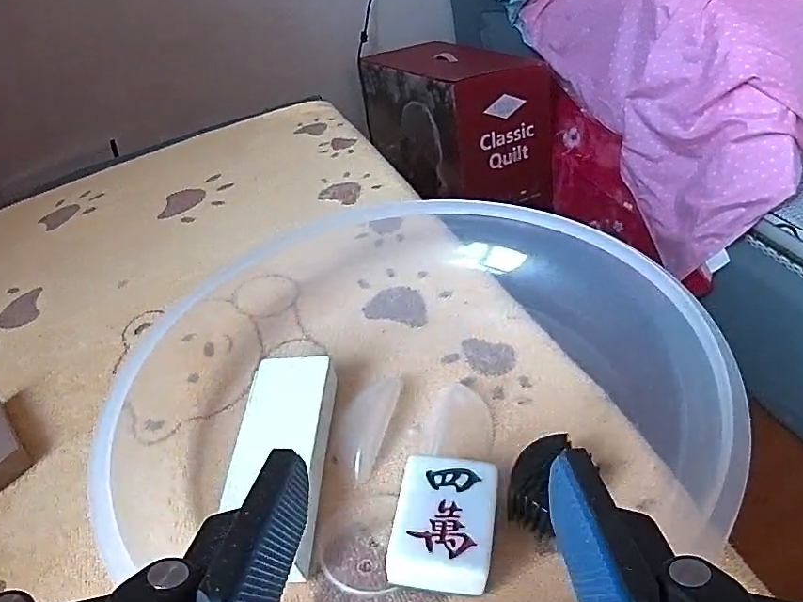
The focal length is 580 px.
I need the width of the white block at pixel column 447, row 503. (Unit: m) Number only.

0.029

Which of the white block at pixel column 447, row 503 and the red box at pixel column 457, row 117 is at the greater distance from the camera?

red box

